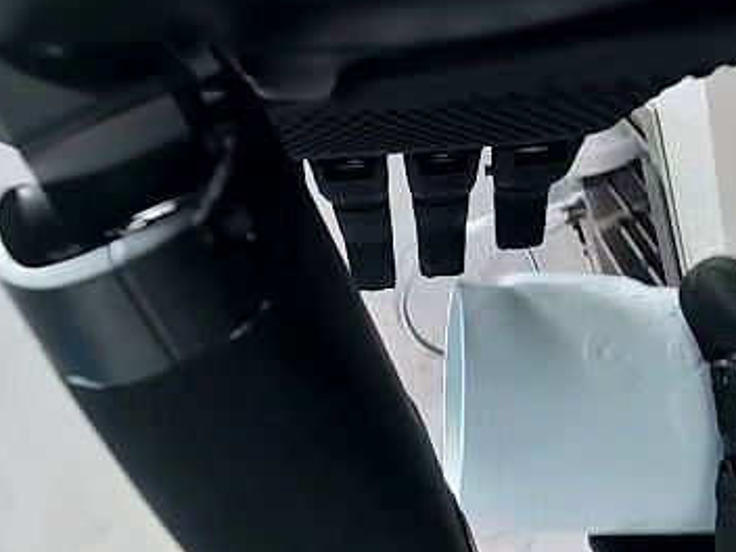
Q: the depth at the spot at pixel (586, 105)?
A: 7.6 centimeters
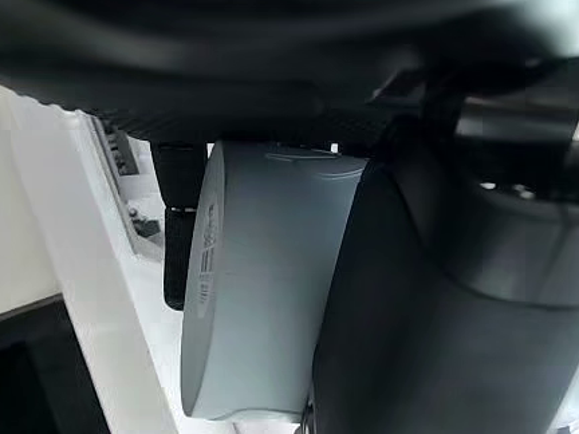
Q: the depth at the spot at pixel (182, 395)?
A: 10.2 centimeters
